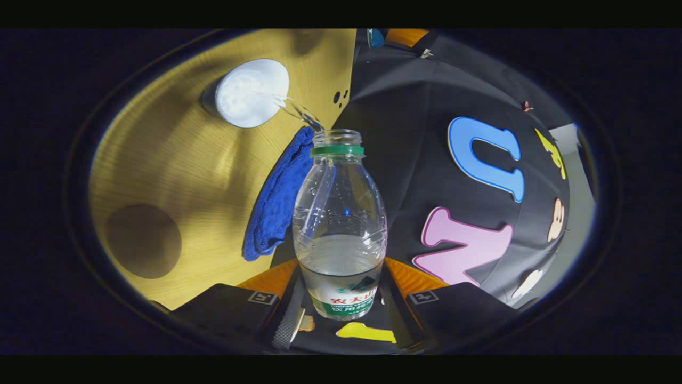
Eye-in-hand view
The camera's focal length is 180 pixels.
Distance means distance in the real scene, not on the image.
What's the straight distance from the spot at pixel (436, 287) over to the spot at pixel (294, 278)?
10 cm
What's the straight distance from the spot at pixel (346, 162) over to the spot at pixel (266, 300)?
10 cm
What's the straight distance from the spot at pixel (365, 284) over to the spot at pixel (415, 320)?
5 cm
